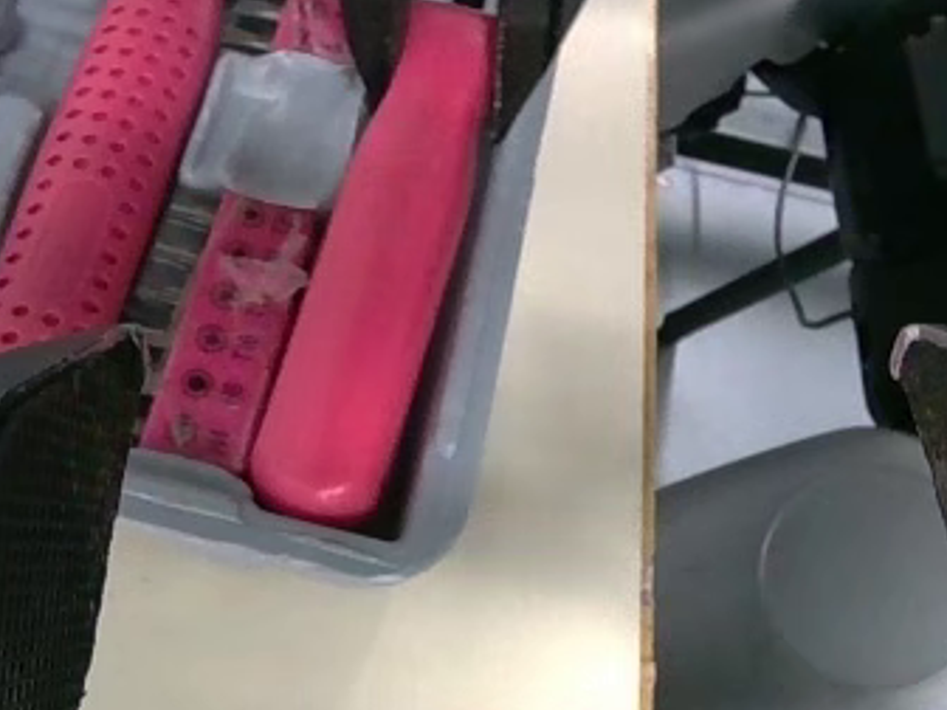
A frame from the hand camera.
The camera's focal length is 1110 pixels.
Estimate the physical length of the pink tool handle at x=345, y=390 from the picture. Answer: The overall length of the pink tool handle at x=345, y=390 works out to 9 cm.
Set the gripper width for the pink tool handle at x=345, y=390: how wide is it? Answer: Edge to edge, the pink tool handle at x=345, y=390 spans 2 cm.
